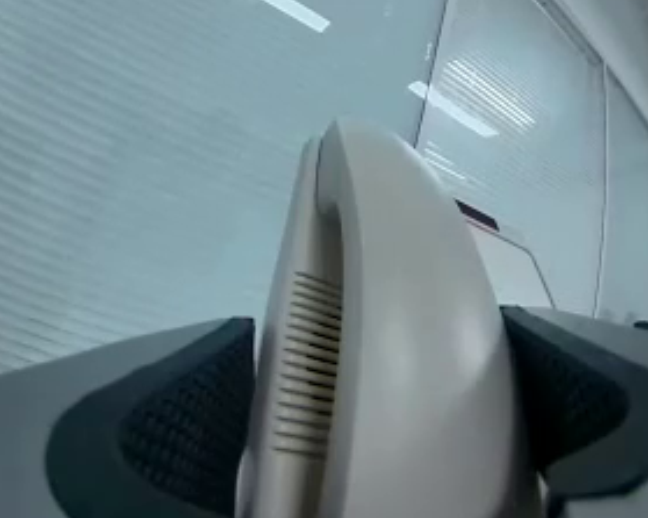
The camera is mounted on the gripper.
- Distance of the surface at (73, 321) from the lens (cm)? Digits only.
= 50.3
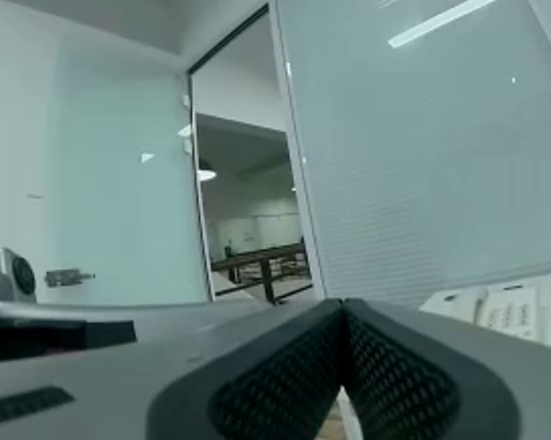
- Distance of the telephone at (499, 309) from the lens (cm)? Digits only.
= 47.2
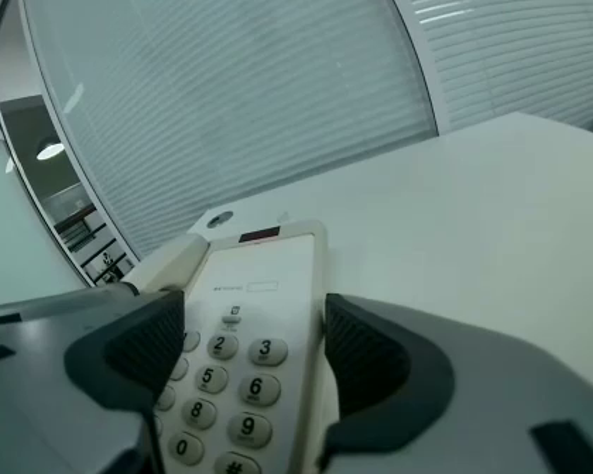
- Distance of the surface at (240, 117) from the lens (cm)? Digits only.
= 40.9
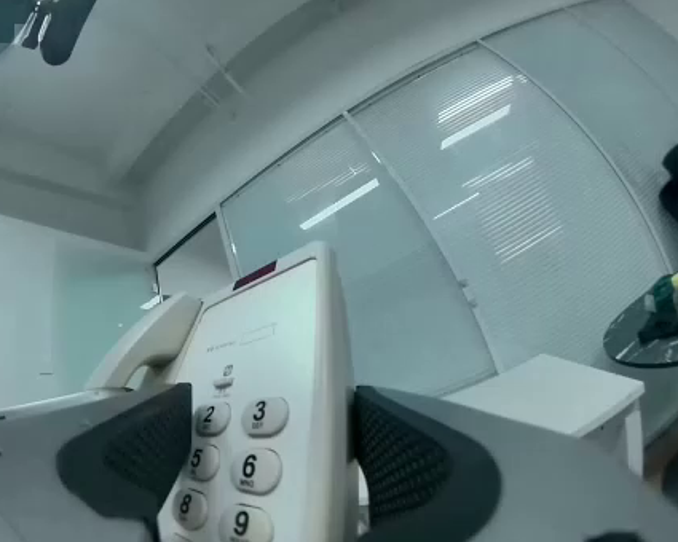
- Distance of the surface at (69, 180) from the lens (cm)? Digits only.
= 121.3
